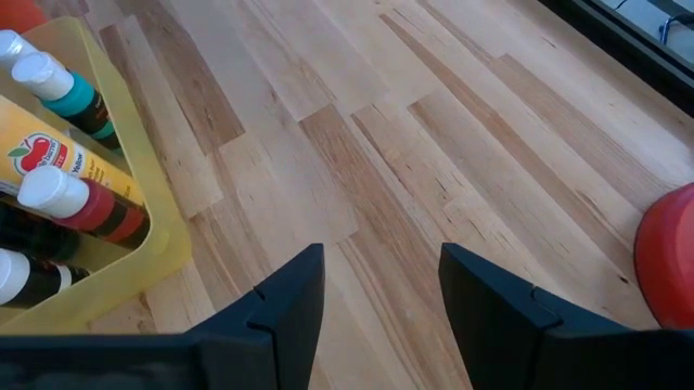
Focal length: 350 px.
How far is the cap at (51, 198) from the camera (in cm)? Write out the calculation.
Actual size: about 2.6 cm
Endpoints: (46, 213), (62, 171)
Apparent size = sqrt((62 - 46)^2 + (213 - 171)^2) = 45 px
Distance = focal length * actual size / apparent size = 350 * 2.6 / 45 = 20.2 cm
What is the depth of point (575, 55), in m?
0.322
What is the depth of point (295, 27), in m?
0.371
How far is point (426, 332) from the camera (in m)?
0.244
